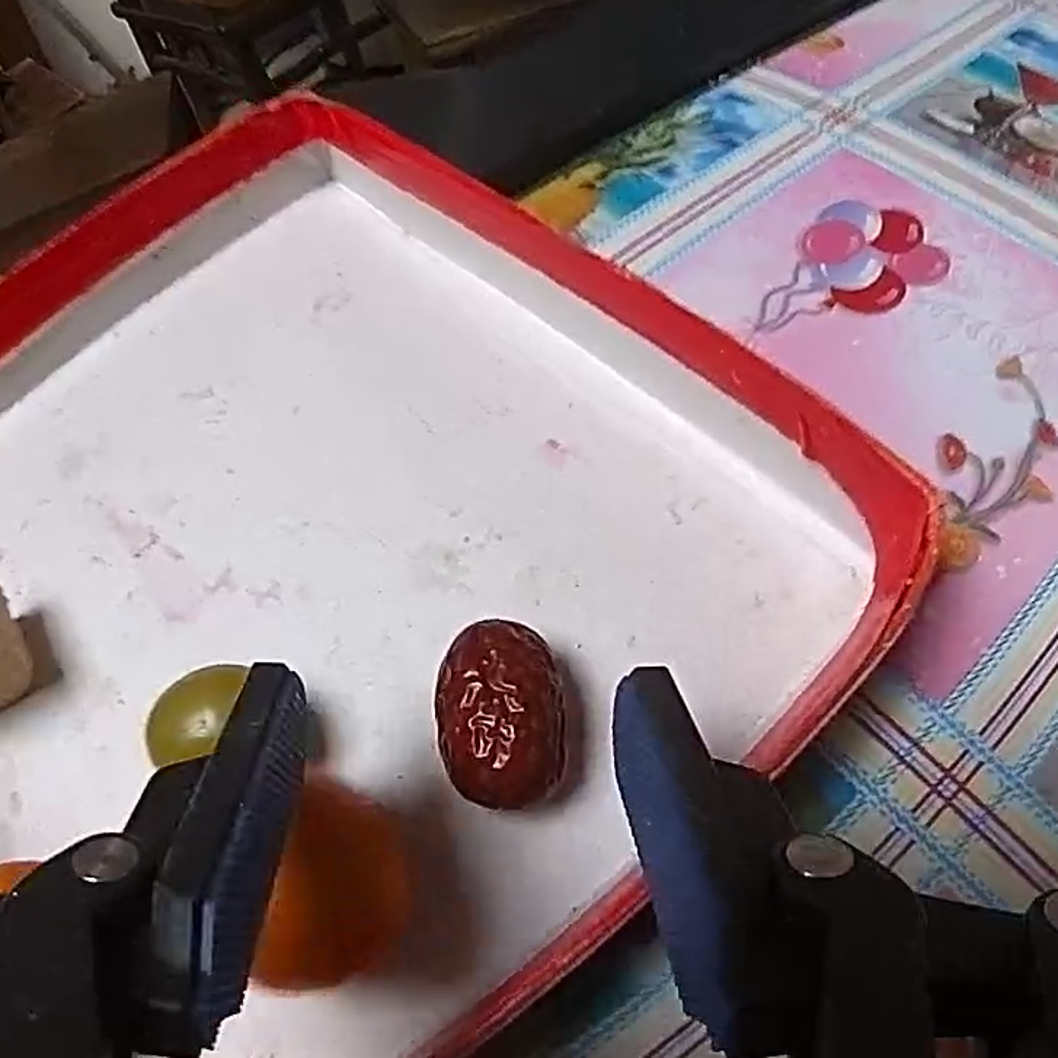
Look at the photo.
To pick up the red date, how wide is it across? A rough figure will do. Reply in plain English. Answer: Maybe 2cm.
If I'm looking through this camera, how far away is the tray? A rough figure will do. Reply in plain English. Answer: Depth: 16cm.
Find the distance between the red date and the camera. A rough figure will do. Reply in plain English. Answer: That's 14cm.
